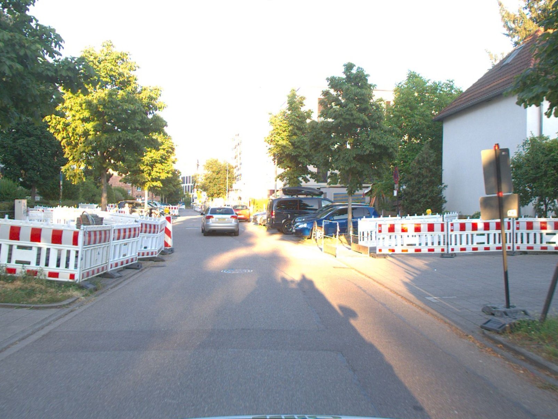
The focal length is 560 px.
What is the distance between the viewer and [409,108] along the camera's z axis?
3201 centimetres

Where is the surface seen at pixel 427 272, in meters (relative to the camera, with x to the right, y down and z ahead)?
(3.56, 1.45, 13.57)

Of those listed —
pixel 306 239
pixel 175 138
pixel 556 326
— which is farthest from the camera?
pixel 175 138

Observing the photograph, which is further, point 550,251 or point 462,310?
point 550,251

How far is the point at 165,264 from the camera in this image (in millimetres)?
15294

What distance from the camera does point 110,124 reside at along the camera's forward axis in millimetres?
20802

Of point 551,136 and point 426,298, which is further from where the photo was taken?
point 551,136

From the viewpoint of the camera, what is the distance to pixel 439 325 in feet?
25.2

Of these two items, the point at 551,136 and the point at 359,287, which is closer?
the point at 359,287

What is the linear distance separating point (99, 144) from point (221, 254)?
27.5 feet

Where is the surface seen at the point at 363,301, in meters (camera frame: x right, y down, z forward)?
(1.41, 1.47, 9.48)

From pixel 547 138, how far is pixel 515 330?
56.8 ft

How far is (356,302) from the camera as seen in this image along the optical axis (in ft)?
30.9

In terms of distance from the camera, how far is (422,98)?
3245 cm

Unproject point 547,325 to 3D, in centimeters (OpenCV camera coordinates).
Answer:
(310, 128, 658)

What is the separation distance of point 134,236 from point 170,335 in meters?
7.59

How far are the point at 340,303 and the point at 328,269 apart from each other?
5.16 meters

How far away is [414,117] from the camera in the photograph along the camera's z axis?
31.7 meters

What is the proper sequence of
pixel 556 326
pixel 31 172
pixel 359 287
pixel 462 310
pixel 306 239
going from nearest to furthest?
pixel 556 326 → pixel 462 310 → pixel 359 287 → pixel 306 239 → pixel 31 172

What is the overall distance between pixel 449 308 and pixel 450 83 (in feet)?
91.7

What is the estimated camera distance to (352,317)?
818cm

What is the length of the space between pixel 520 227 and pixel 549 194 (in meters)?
1.46

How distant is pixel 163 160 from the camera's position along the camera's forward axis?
143 feet
